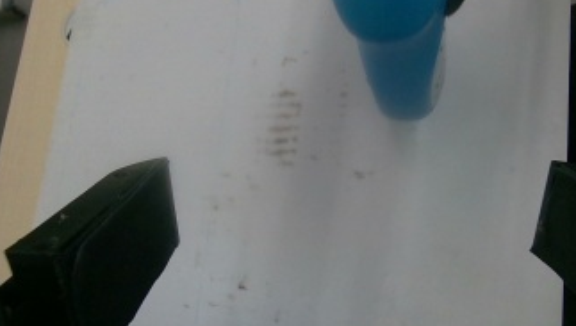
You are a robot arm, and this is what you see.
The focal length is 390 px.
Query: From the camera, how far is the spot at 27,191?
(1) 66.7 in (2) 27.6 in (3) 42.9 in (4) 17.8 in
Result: (4) 17.8 in
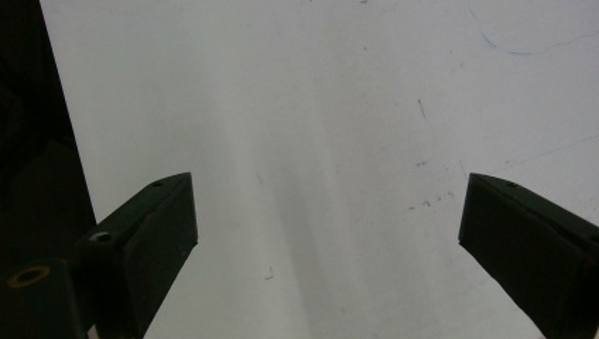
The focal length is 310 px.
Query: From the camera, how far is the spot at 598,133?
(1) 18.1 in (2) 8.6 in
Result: (2) 8.6 in
